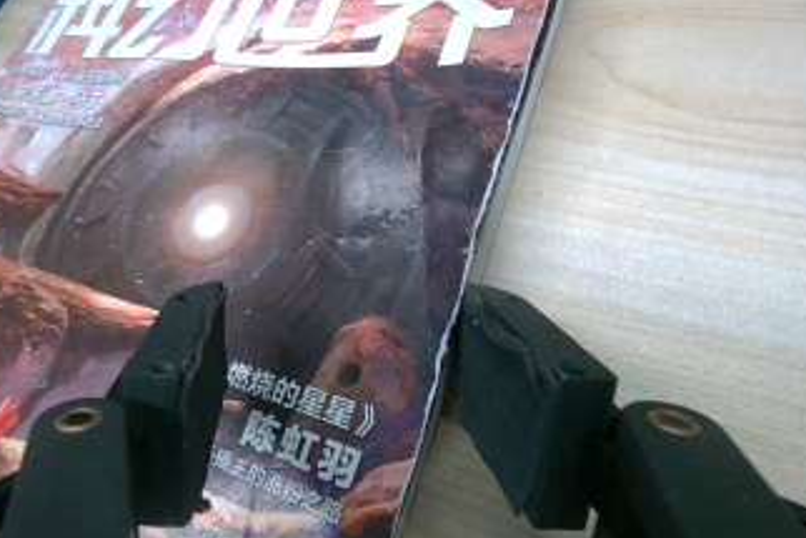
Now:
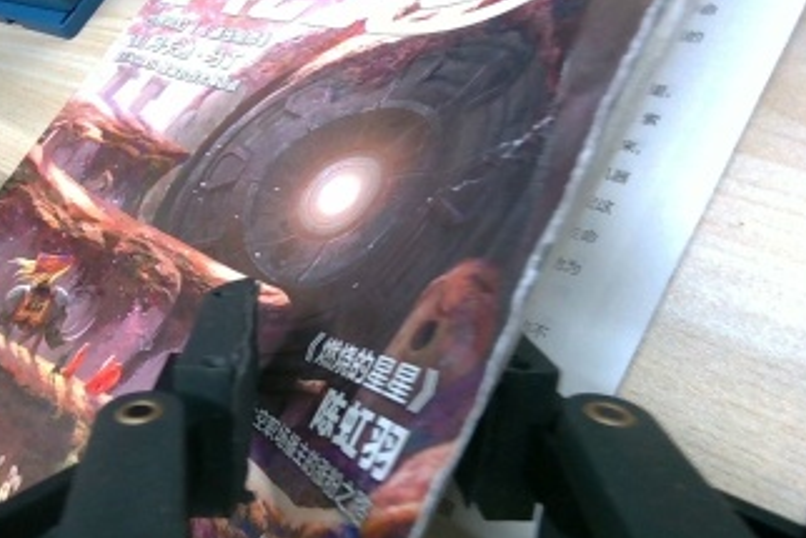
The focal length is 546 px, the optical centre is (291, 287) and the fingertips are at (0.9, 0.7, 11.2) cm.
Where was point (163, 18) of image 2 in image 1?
[27, 68]
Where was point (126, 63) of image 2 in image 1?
out of view
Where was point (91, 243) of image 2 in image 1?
out of view
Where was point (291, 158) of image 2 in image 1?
[160, 187]
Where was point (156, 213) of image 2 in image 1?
[35, 254]
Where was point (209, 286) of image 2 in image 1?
[97, 316]
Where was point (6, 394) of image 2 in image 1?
out of view
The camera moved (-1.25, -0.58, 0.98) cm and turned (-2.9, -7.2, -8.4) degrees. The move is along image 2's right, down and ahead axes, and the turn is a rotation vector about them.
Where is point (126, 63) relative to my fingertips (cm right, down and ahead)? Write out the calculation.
Match in image 1: out of view, so can't triangulate
Estimated depth ≈ 18.7 cm
Right of the camera = (x - centre x) * depth / focal length = (126 - 291) * 18.7 / 546 = -5.7 cm
Down from the camera = (y - centre y) * depth / focal length = (63 - 287) * 18.7 / 546 = -7.7 cm
Offset = (right, down, depth) - fingertips = (-5.7, -7.7, 18.7) - (0.9, 0.7, 11.2) = (-6.6, -8.4, 7.5) cm
Between the fingers? no
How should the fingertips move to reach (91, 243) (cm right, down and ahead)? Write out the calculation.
Match in image 1: out of view, so can't triangulate
Estimated depth ≈ 15.5 cm
Right of the camera = (x - centre x) * depth / focal length = (91 - 291) * 15.5 / 546 = -5.7 cm
Down from the camera = (y - centre y) * depth / focal length = (243 - 287) * 15.5 / 546 = -1.2 cm
Offset = (right, down, depth) - fingertips = (-5.7, -1.2, 15.5) - (0.9, 0.7, 11.2) = (-6.6, -1.9, 4.3) cm
Between the fingers? no
